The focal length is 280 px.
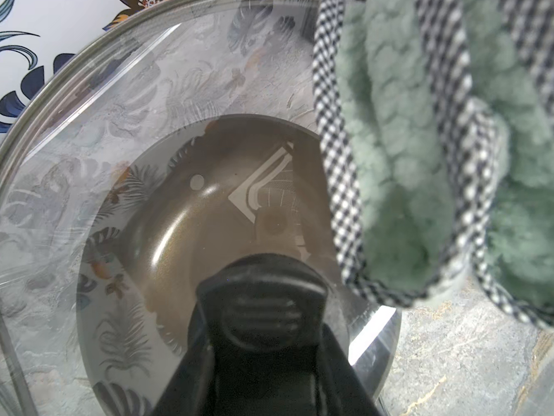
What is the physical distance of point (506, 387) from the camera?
1.012 ft

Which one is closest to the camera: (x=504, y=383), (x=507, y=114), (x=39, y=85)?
(x=507, y=114)

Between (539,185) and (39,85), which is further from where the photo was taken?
(39,85)

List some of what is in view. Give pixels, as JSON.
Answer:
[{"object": "pot lid", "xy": [82, 154]}, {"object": "black knob", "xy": [263, 284]}]

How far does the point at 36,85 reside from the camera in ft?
1.270

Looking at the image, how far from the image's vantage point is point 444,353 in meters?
0.317

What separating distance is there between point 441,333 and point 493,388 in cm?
6.3

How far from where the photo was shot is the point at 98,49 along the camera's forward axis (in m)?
0.149

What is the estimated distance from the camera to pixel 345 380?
6.8 cm

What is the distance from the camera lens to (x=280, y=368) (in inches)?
2.90

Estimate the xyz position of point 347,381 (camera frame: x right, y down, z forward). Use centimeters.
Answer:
(1.6, 3.7, 6.7)

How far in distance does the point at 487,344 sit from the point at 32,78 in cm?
65.8

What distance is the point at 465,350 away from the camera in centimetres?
31.7

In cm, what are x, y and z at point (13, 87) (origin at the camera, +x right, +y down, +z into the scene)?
(-37.4, -16.0, 36.6)

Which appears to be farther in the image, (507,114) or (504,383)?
(504,383)

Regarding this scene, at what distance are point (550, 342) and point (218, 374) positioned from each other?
0.394m

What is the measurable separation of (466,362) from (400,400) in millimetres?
79

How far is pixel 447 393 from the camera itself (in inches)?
12.24
